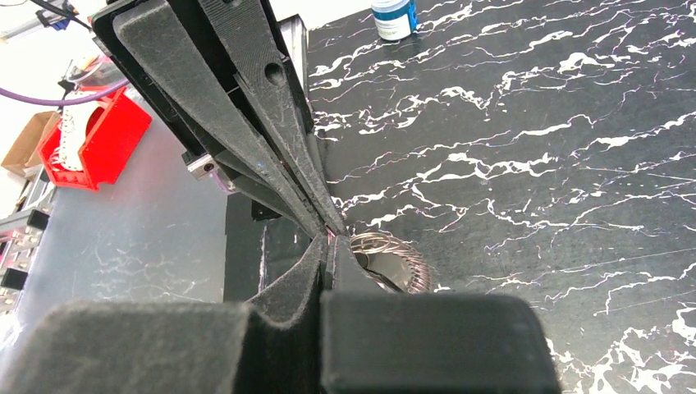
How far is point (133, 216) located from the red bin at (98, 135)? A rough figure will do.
In the real scene, point (133, 216) and the red bin at (98, 135) are separated by 148 millimetres, point to point.
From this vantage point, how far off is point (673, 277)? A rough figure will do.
Measured from the camera, point (673, 277) is 305 millimetres away.
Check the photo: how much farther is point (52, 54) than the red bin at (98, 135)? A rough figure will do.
Measured from the camera, point (52, 54) sits behind the red bin at (98, 135) by 357 millimetres.
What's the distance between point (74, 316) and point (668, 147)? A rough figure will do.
Measured point to point, point (74, 316) and point (668, 147) are 481 millimetres apart.
